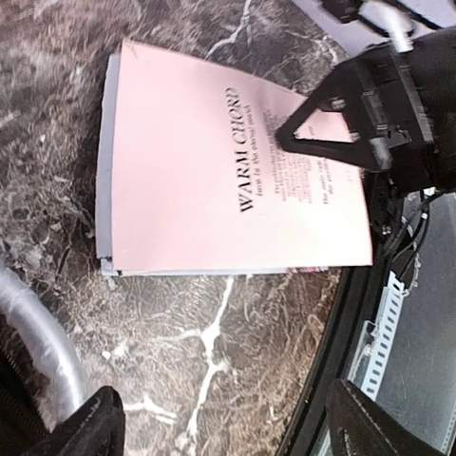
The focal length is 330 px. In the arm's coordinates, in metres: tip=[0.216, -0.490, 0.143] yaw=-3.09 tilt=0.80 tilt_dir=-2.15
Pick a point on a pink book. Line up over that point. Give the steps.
Pink book: at (210, 199)
Where the gripper would land: (126, 346)
Offset right in the picture: about 0.038 m
Offset up in the picture: about 0.091 m
Picture right, in the arm's axes = (cos(yaw), sin(yaw)) = (cos(-3.09), sin(-3.09)) = (-0.999, -0.052)
Picture up, in the arm's axes = (-sin(yaw), cos(yaw)) = (0.052, -0.999)
Move = offset right * picture right + offset up * picture up = 0.038 * (-0.999, -0.052) + 0.091 * (0.052, -0.999) = (-0.033, -0.093) m
Goal = tip + move = (0.216, -0.490) + (-0.033, -0.093) = (0.183, -0.583) m
Distance to move = sqrt((-0.033)^2 + (-0.093)^2) = 0.099 m
Lined up before the move (within 0.02 m)? 0.099 >= 0.02, so no
